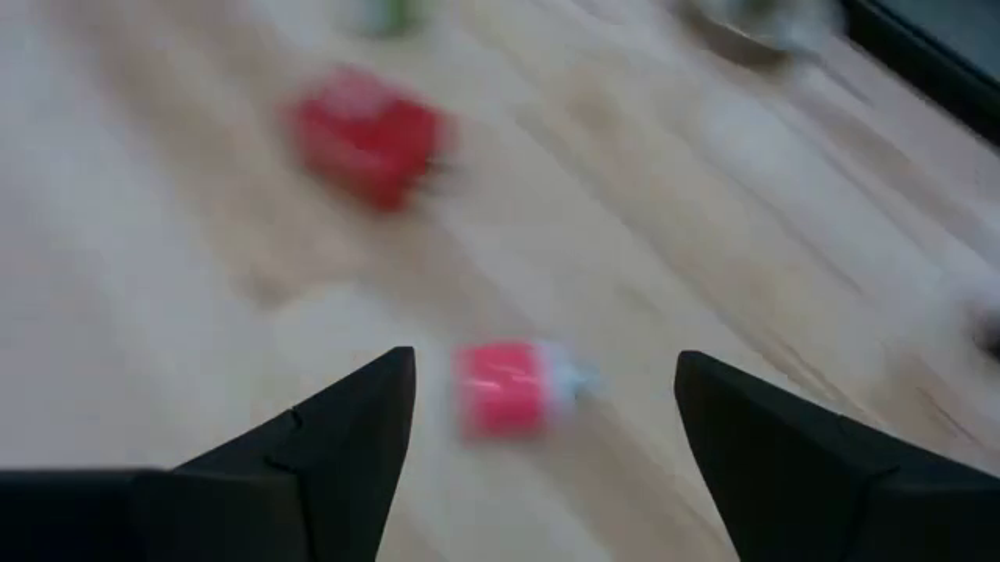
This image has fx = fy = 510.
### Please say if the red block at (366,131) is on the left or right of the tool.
left

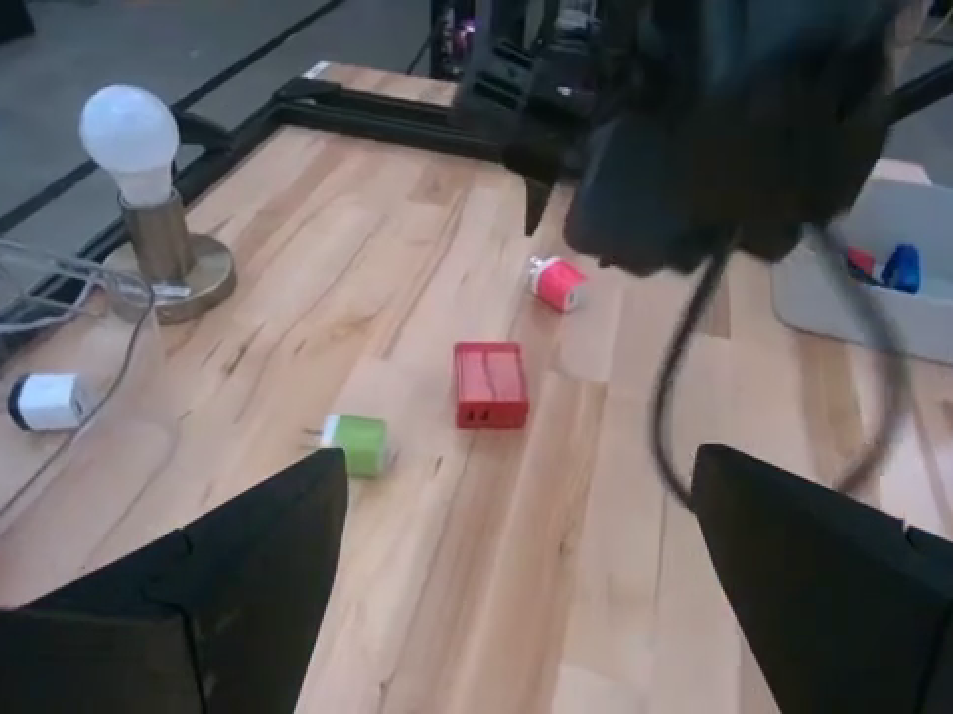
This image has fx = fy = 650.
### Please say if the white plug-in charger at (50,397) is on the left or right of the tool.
left

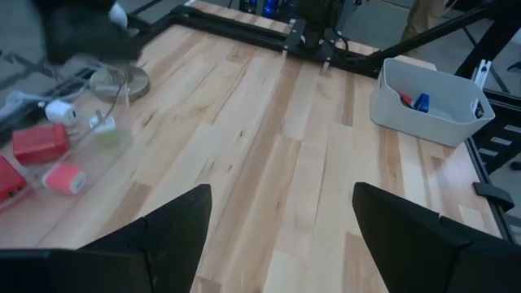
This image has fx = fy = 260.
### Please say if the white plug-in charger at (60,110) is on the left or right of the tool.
left

